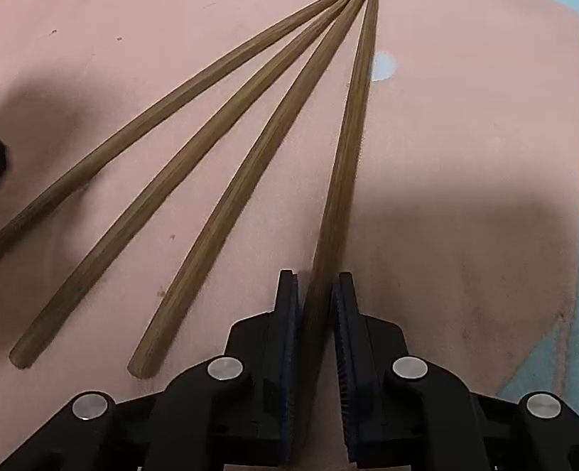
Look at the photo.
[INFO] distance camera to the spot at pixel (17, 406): 11.9 cm.
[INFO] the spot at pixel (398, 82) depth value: 17.7 cm.
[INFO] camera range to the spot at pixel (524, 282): 12.5 cm.
